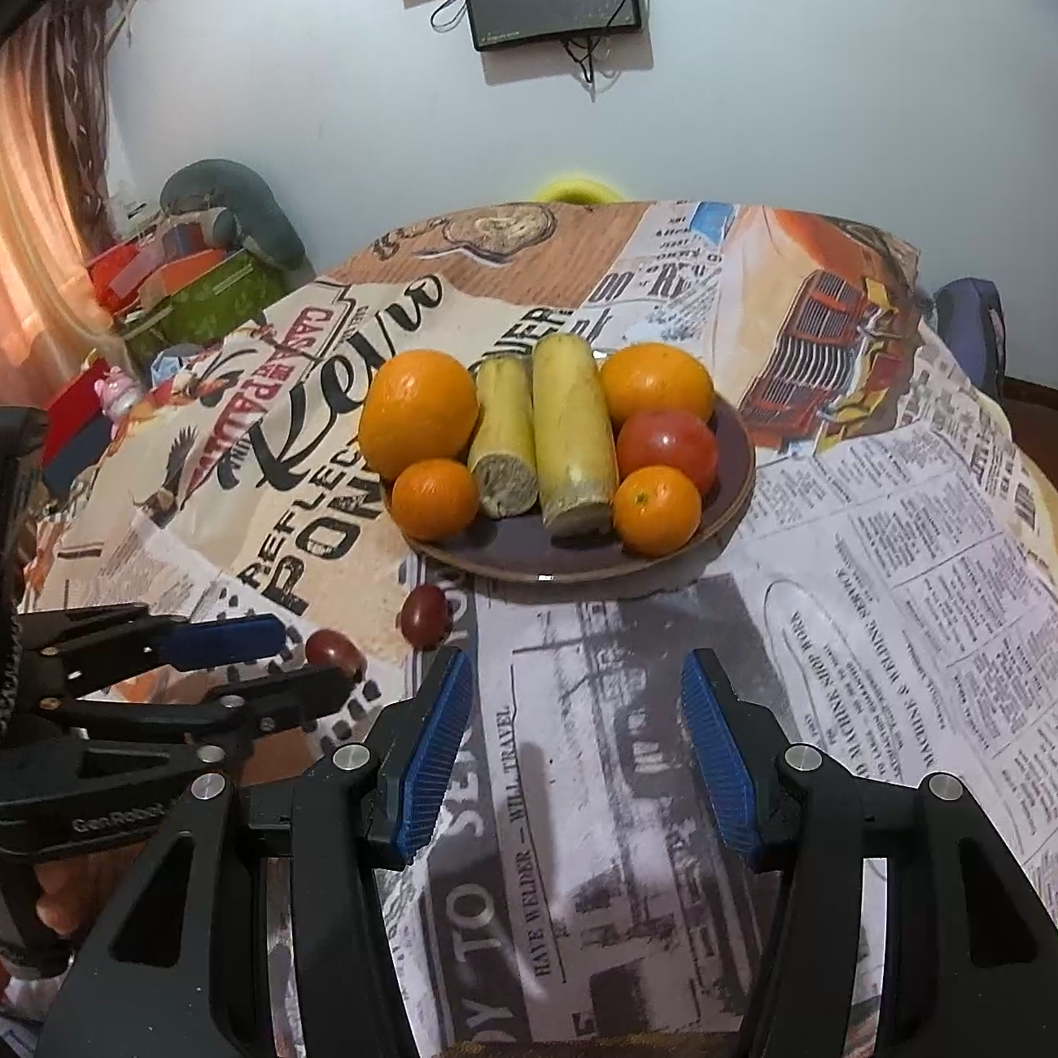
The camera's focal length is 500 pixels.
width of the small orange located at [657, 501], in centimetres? 3.4 centimetres
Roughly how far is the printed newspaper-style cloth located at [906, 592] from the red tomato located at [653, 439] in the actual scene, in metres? 0.134 metres
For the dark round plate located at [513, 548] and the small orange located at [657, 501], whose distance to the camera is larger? The dark round plate
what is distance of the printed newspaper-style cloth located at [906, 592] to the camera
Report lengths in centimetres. 18.8 centimetres
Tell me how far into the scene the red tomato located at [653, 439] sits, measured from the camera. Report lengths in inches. 8.2 inches
